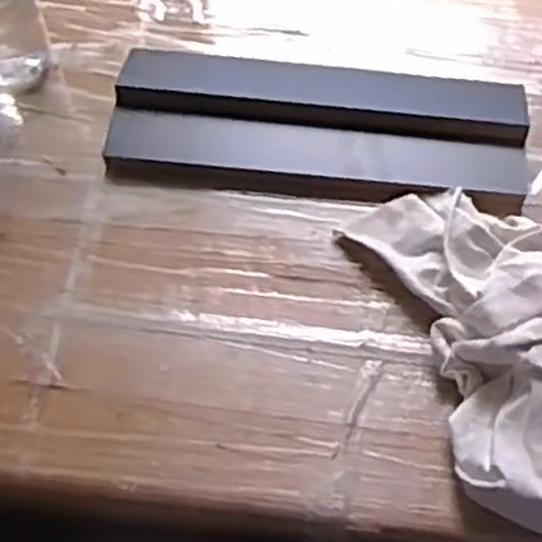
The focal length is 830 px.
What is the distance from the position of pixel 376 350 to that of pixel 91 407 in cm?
17.4

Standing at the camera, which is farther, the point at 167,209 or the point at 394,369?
the point at 167,209

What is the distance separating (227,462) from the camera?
48.2 centimetres

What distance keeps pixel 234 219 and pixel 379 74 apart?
0.17 m

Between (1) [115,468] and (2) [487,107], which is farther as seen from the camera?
(2) [487,107]

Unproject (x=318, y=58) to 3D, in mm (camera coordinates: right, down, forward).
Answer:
(36, -164, 634)

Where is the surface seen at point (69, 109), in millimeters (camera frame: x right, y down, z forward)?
(-145, -117, 607)

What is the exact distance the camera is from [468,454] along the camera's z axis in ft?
1.49

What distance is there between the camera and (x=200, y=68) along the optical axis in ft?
2.02

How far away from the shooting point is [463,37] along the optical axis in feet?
2.09

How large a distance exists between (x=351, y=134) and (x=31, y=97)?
237 mm

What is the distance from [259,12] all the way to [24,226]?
251mm

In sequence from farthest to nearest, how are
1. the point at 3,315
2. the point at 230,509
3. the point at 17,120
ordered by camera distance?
1. the point at 17,120
2. the point at 3,315
3. the point at 230,509

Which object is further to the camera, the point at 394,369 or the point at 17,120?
the point at 17,120

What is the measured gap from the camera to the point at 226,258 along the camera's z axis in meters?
0.54

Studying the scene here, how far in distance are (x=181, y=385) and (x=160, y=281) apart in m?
0.07

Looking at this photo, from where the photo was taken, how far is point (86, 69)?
0.62 metres

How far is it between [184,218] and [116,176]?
0.06 metres

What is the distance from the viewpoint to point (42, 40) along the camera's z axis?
0.61m

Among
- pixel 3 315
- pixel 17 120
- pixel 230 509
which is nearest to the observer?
pixel 230 509

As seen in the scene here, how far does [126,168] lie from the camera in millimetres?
573

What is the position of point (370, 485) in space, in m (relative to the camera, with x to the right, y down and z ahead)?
(0.056, 0.121, 0.469)

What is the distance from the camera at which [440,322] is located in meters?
0.50
